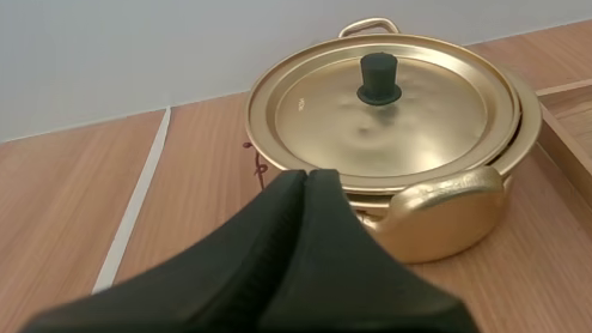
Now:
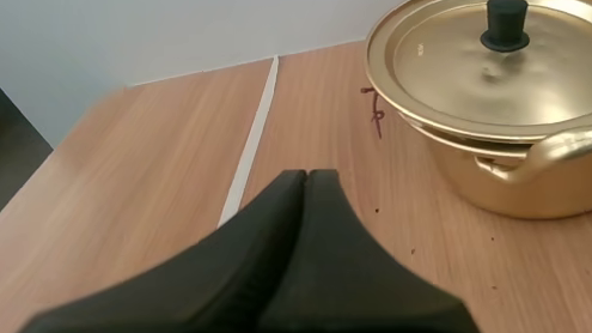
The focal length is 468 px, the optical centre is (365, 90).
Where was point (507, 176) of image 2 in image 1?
[376, 226]
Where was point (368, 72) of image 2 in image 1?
[248, 129]
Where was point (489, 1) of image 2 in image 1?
[363, 58]
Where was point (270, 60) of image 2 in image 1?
[163, 111]
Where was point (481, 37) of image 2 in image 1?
[357, 92]
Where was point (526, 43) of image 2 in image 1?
[398, 97]
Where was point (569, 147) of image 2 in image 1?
[424, 198]
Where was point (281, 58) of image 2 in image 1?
[174, 108]
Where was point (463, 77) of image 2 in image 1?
[339, 130]
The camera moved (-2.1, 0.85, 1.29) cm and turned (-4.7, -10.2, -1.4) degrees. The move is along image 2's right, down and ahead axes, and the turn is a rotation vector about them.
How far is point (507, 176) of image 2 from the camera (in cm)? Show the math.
In image 1: (376, 226)
Lens distortion: small
Corrected for the turn = (376, 226) rotated by (4.7, 10.2, 1.4) degrees = (457, 189)
Shift in x = 457 − 507 = -50 px
Pixels from centre = 457 − 365 = 92 px
Depth = (focal length × move right − pixels from centre × move ahead) / shift = (468 × (-2.1) − 92 × 1.29) / (-50) = (-982.8 − 118.68) / (-50) = -1101.48 / (-50) = 22.0 cm
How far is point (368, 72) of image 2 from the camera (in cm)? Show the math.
In image 1: (248, 129)
Lens distortion: small
Corrected for the turn = (248, 129) rotated by (4.7, 10.2, 1.4) degrees = (333, 88)
Shift in x = 333 − 368 = -35 px
Pixels from centre = 333 − 365 = -32 px
Depth = (focal length × move right − pixels from centre × move ahead) / shift = (468 × (-2.1) − (-32) × 1.29) / (-35) = (-982.8 − (-41.28)) / (-35) = -941.52 / (-35) = 26.9 cm
